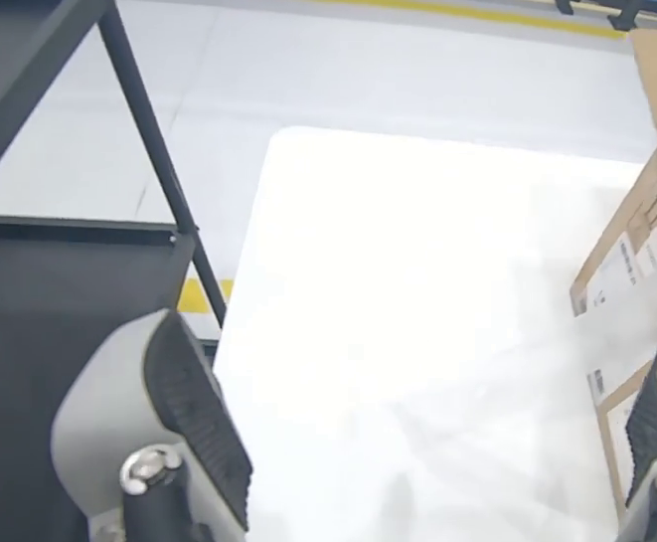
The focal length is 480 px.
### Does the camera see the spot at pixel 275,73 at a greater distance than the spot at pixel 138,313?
Yes

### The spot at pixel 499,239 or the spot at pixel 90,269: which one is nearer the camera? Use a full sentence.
From the camera's viewpoint, the closer of the spot at pixel 499,239 and the spot at pixel 90,269 is the spot at pixel 499,239.

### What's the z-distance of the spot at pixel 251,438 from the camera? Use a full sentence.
Seen from the camera, the spot at pixel 251,438 lies at a depth of 33.6 centimetres.

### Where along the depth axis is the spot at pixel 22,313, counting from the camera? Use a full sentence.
Looking through the camera, the spot at pixel 22,313 is about 70.0 centimetres away.

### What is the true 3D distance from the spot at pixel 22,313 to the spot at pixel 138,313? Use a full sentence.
Taking depth into account, the spot at pixel 22,313 and the spot at pixel 138,313 are 15.0 centimetres apart.

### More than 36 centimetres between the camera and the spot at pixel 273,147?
Yes

